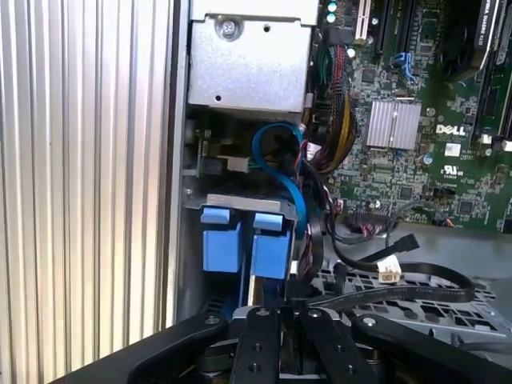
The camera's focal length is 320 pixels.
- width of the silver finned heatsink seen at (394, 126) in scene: 4.2 cm
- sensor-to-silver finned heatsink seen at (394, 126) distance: 28.8 cm
